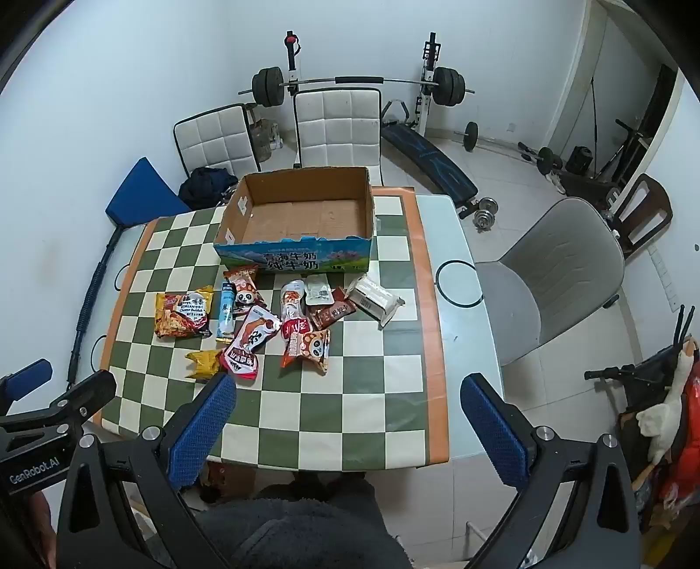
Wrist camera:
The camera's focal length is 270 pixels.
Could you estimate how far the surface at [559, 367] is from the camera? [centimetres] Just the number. 114.2
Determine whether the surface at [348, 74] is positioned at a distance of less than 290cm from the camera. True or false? True
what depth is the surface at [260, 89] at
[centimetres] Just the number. 135.1
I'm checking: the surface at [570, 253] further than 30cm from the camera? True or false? True
